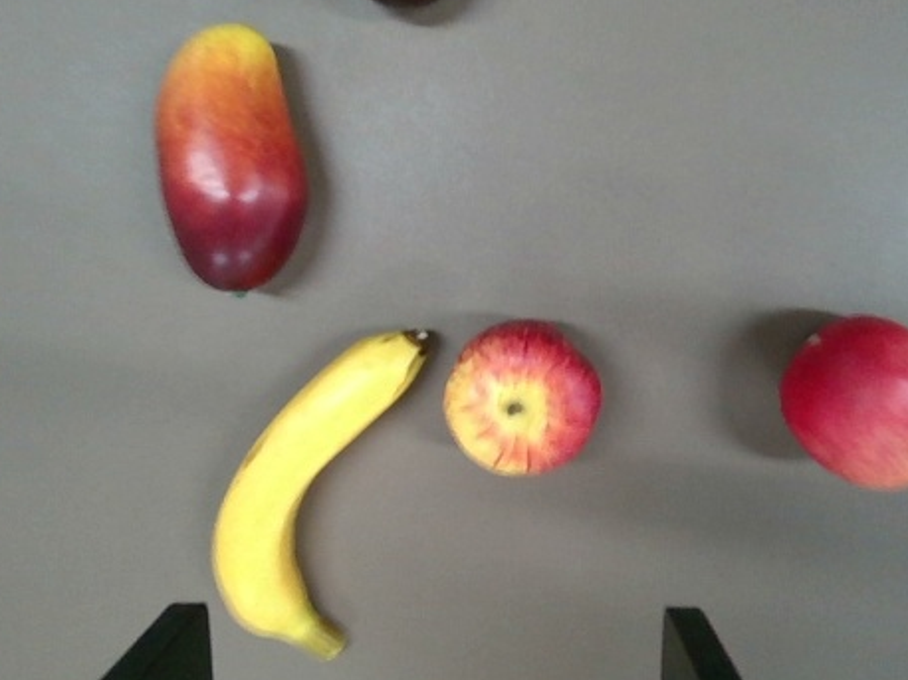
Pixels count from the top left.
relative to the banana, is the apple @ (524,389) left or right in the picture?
right

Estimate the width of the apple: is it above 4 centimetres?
Yep

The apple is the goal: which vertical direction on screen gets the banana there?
up

